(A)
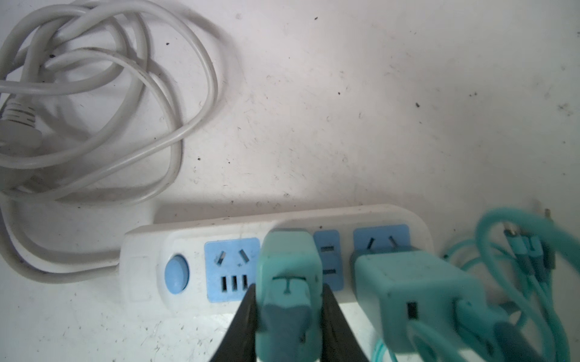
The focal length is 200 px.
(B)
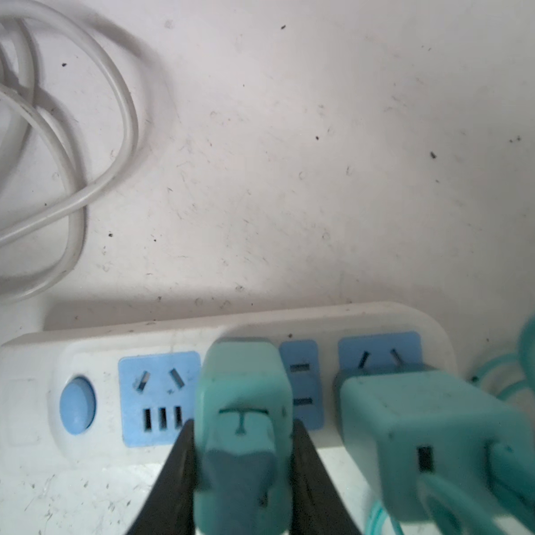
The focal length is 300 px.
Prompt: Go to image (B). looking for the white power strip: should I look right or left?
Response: left

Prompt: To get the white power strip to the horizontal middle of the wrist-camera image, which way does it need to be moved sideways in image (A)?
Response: right

